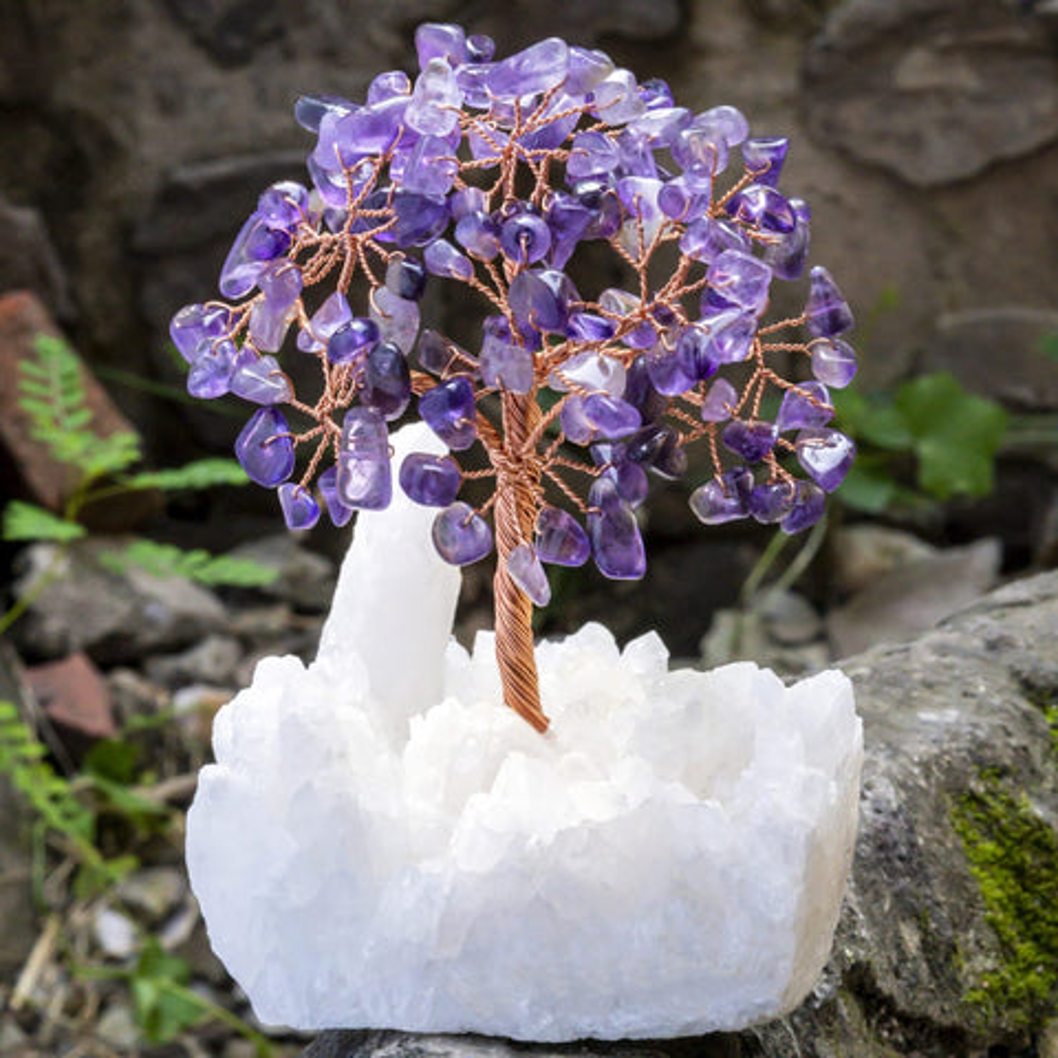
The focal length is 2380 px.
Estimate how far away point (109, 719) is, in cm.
69.3
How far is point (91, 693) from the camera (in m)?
0.697
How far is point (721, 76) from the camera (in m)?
0.802
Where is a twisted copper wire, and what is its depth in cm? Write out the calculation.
Location: (505, 543)
Edges: (510, 393), (519, 715)
Span in pixels = sqrt((519 - 510)^2 + (715 - 393)^2) = 322 px
Physical span ≈ 5.2 cm
Depth = focal length * physical span / span in pixels = 2380 * 5.2 / 322 = 38.4 cm
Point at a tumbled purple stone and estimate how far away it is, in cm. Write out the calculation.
Location: (364, 461)
Edges: (362, 406), (366, 510)
Span in pixels = sqrt((366 - 362)^2 + (510 - 406)^2) = 104 px
Physical span ≈ 1.5 cm
Depth = focal length * physical span / span in pixels = 2380 * 1.5 / 104 = 34.3 cm
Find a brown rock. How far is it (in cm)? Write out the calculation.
Location: (73, 699)
Edges: (47, 664), (102, 737)
Span in pixels = sqrt((102 - 47)^2 + (737 - 664)^2) = 91 px
Physical span ≈ 2.7 cm
Depth = focal length * physical span / span in pixels = 2380 * 2.7 / 91 = 70.6 cm
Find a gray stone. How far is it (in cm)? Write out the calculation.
Location: (109, 607)
Edges: (16, 591), (223, 622)
Span in pixels = sqrt((223 - 16)^2 + (622 - 591)^2) = 209 px
Physical span ≈ 6.5 cm
Depth = focal length * physical span / span in pixels = 2380 * 6.5 / 209 = 74.0 cm
